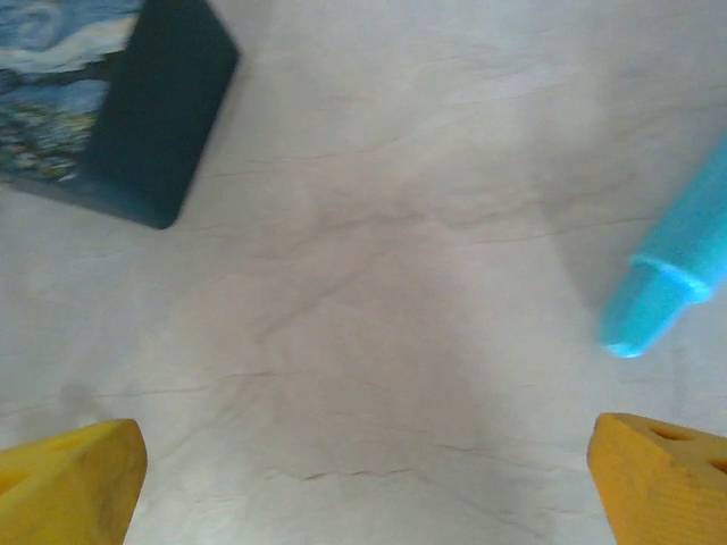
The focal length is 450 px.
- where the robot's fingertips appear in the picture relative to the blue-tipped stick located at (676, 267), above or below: Below.
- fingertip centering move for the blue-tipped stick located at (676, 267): 12.0 cm right, then 0.0 cm up.
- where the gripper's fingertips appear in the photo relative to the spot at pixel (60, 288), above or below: Below.
